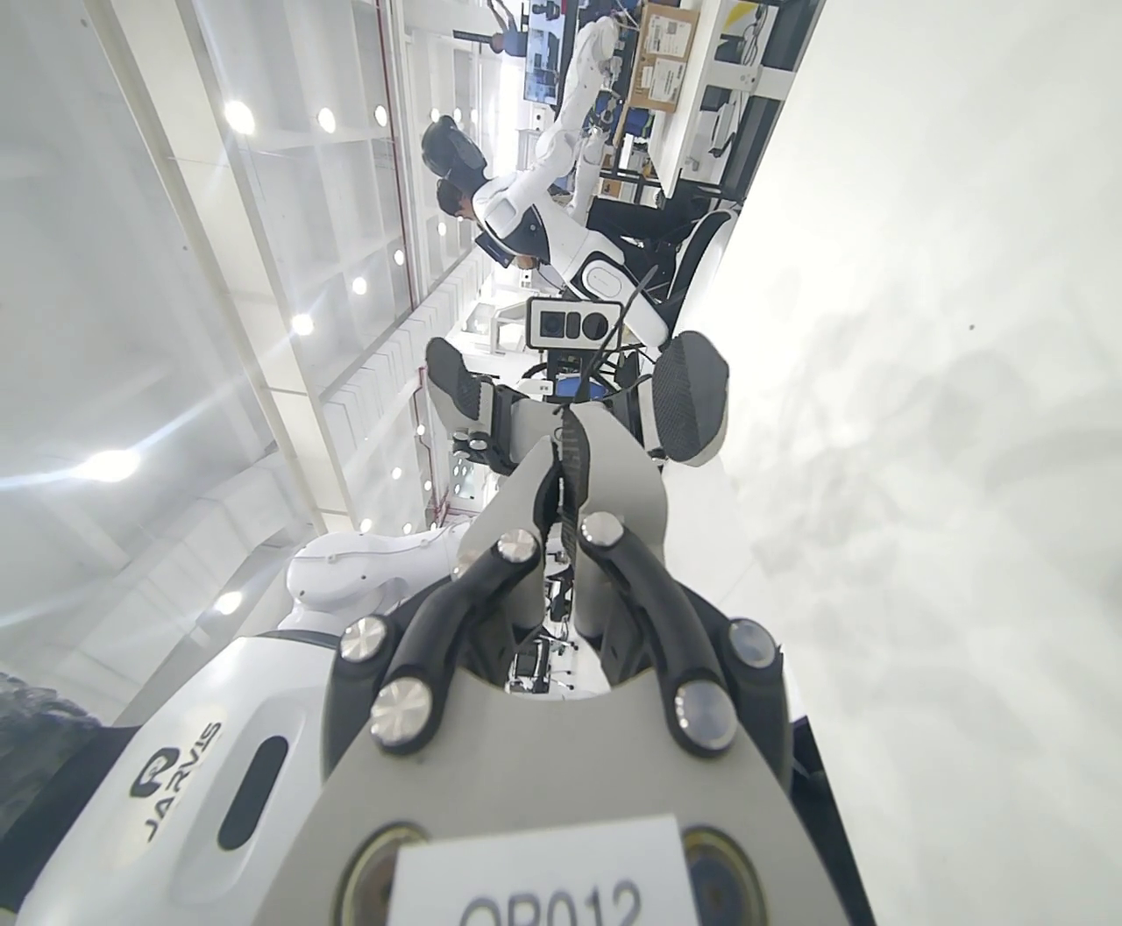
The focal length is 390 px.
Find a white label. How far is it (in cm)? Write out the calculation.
Pixel: (601, 872)
Edges: (395, 871), (686, 871)
Size in the image = 686 - 395 = 291 px
Physical size ~ 3.3 cm
Distance from the camera = focal length * physical size / size in the image = 390 * 3.3 / 291 = 4.4 cm
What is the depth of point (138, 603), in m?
2.650
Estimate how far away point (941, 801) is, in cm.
15.0
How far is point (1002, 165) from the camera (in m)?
0.159
